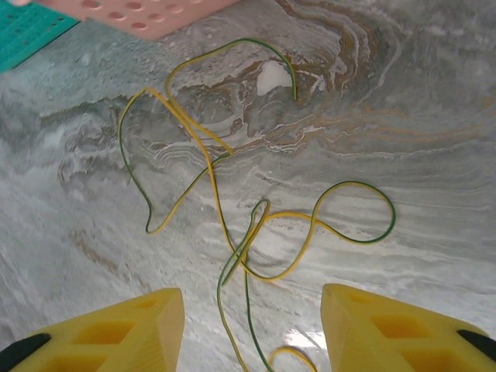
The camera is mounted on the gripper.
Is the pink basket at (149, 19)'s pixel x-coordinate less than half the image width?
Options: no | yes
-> yes
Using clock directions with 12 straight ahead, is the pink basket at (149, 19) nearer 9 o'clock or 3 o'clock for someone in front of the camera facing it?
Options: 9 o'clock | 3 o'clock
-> 3 o'clock
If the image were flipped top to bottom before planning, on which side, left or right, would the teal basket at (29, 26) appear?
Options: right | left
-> left
